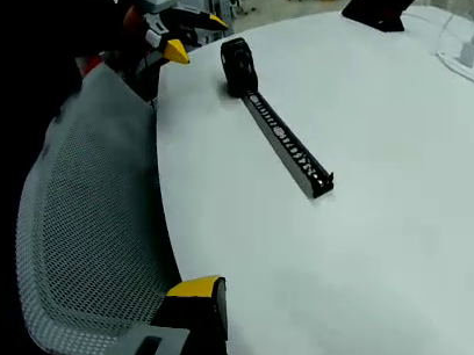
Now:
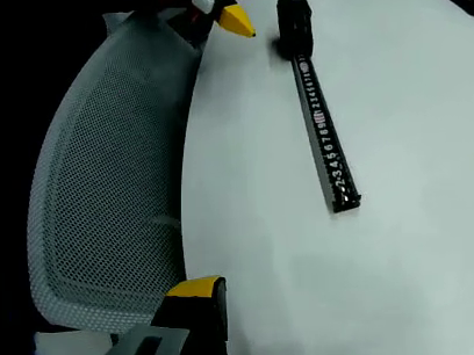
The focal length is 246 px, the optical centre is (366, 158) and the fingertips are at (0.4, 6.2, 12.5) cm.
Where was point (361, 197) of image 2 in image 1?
[333, 178]
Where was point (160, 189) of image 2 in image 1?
[141, 219]
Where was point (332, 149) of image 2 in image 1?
[297, 150]
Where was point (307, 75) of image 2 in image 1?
[259, 104]
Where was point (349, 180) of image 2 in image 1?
[319, 167]
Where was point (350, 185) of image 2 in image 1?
[321, 171]
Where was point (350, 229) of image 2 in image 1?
[330, 210]
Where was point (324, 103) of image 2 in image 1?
[280, 121]
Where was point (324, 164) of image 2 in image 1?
[294, 162]
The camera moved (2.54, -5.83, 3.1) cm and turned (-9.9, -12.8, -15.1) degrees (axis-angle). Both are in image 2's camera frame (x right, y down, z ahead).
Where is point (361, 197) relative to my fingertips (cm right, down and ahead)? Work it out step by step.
Same point in image 1: (333, 178)
Lens distortion: small
Corrected for the turn = (333, 178) rotated by (9.9, 12.8, 15.1) degrees = (389, 134)
Disparity in y = 134 - 197 = -63 px
Pixels from centre = 134 - 158 = -24 px
Depth = (focal length × move down - pixels from centre × move ahead) / disparity = (246 × (-5.83) - (-24) × 3.1) / (-63) = (-1434.18 - (-74.4)) / (-63) = -1359.78 / (-63) = 21.6 cm
Right of the camera = (x - centre x) × depth / focal length = (361 - 366) × 21.6 / 246 = -0.4 cm
Down from the camera = (y - centre y) × depth / focal length = (197 - 158) × 21.6 / 246 = 3.4 cm
Offset = (right, down, depth) - fingertips = (-0.4, 3.4, 21.6) - (0.4, 6.2, 12.5) = (-0.8, -2.8, 9.1) cm
Would the fingertips close on that exact spot? no
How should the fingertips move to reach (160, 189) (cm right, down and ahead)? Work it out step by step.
Same point in image 1: (141, 219)
Lens distortion: too large to triangulate
Estimated depth ≈ 20.0 cm
Right of the camera ≈ -22.7 cm
Down from the camera ≈ 3.4 cm
Offset = (right, down, depth) - fingertips = (-22.7, 3.4, 20.0) - (0.4, 6.2, 12.5) = (-23.1, -2.8, 7.5) cm
Would the fingertips close on that exact spot? no
